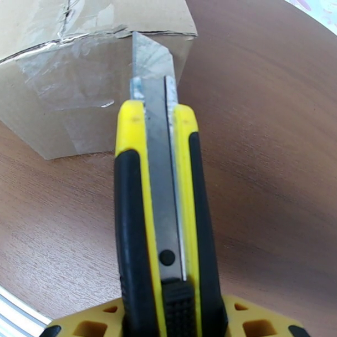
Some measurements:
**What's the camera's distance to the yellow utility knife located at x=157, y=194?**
Its depth is about 7.4 cm.

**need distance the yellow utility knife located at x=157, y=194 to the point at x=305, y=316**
Around 29.4 cm.

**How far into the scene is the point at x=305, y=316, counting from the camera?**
About 21.5 cm.

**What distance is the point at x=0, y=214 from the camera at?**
The point at x=0, y=214 sits about 21.3 cm away.

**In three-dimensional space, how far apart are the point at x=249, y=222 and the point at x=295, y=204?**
Somewhere around 6.8 cm.

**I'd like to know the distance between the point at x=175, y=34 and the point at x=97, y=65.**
About 4.2 cm, straight-line.

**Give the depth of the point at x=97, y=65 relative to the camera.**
Roughly 10.6 cm from the viewpoint.

